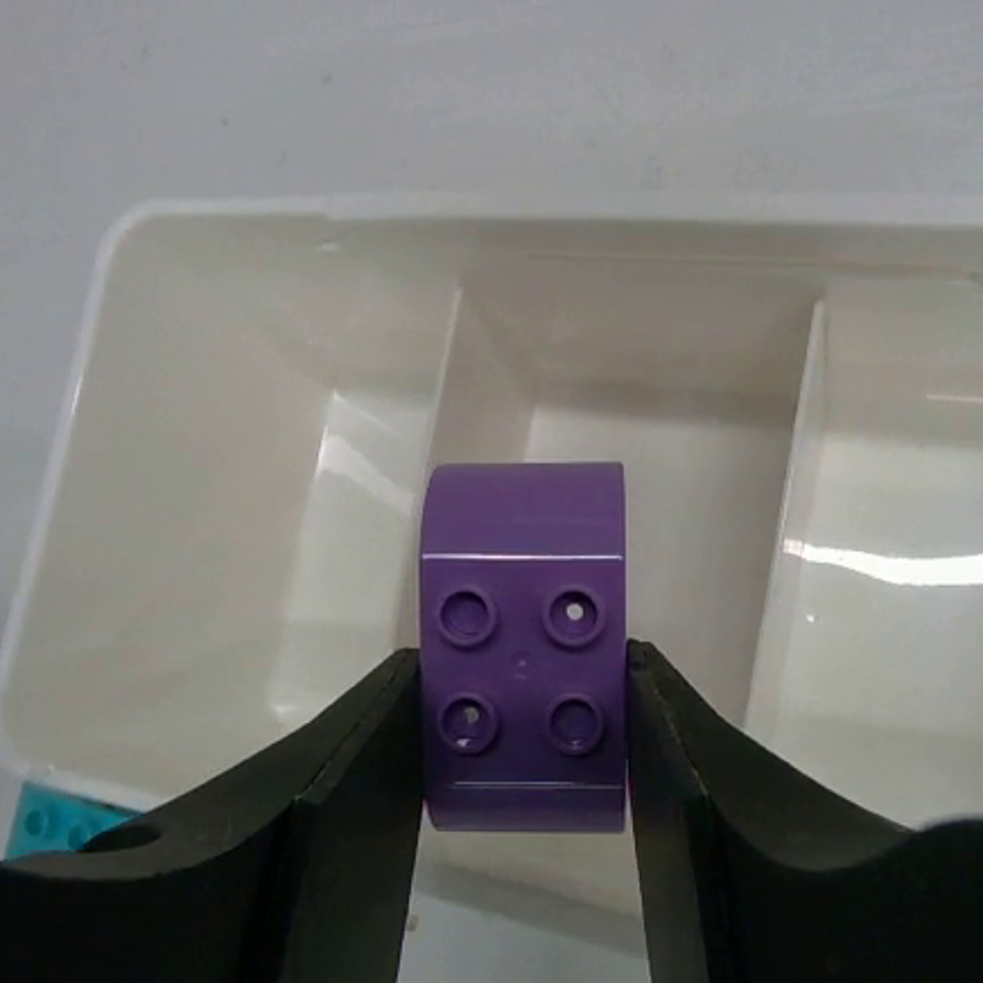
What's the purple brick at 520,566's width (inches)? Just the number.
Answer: 1.2
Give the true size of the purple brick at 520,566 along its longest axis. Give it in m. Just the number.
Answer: 0.057
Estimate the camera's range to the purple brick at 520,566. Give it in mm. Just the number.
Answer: 133
